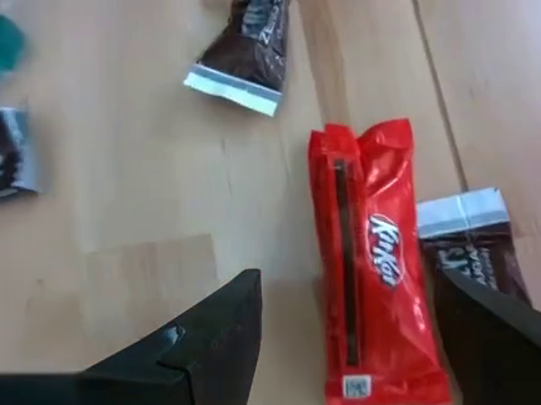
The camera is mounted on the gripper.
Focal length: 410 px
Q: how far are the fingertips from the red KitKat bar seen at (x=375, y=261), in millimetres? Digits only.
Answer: 14
